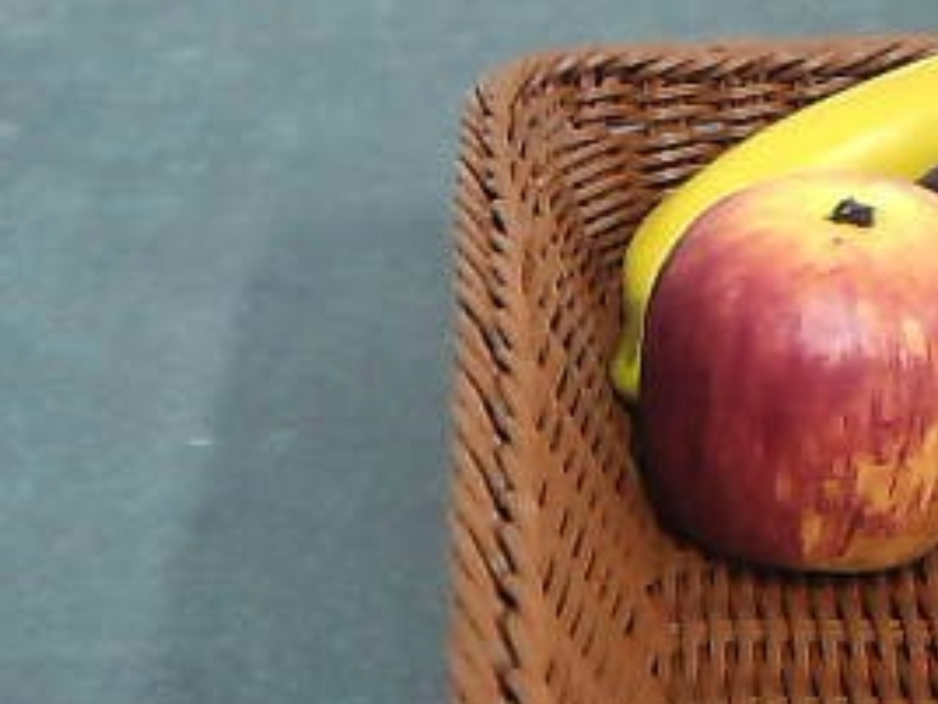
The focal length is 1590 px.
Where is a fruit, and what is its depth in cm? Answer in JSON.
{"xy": [831, 390], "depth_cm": 27.6}
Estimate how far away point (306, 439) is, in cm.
37.5
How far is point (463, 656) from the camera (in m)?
0.22
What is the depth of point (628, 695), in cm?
26.6
